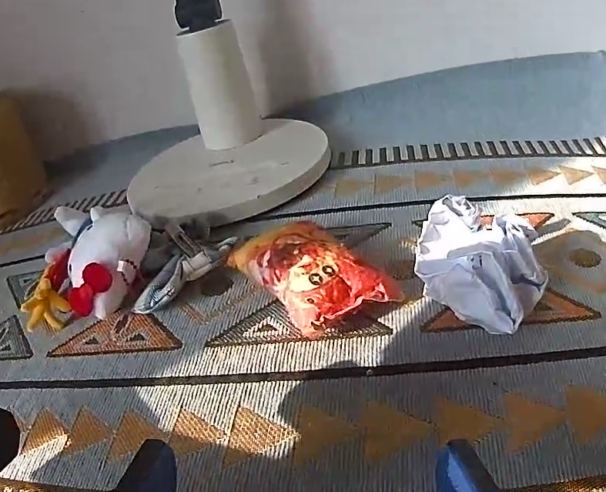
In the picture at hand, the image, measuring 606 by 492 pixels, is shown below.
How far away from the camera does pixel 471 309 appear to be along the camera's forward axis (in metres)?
0.178

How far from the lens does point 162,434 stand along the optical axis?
0.576ft

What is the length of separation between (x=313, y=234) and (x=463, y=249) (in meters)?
0.079

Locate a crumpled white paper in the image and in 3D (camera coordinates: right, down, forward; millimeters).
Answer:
(481,263), at (68, 5, 172)

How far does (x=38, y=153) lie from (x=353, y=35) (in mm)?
352

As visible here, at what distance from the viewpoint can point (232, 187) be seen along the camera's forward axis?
30.8 cm

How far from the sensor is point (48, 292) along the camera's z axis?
0.786ft

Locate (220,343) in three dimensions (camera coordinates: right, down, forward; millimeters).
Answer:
(-38, 45, 214)

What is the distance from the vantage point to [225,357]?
20.6cm

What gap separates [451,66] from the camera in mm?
383

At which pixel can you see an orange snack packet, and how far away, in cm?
(315, 276), 20.5 cm

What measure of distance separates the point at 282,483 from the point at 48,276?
184 mm

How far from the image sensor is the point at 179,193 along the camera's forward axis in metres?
0.318

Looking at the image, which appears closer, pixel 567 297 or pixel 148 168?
pixel 567 297

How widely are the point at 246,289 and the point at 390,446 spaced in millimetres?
118

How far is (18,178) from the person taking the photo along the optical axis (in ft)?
1.290

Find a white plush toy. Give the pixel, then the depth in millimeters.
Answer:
(104, 257), 230 millimeters

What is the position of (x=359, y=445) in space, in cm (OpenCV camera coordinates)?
(2.1, 7.0, 15.7)

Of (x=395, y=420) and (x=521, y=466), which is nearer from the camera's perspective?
(x=521, y=466)

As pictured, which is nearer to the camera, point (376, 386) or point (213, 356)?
point (376, 386)
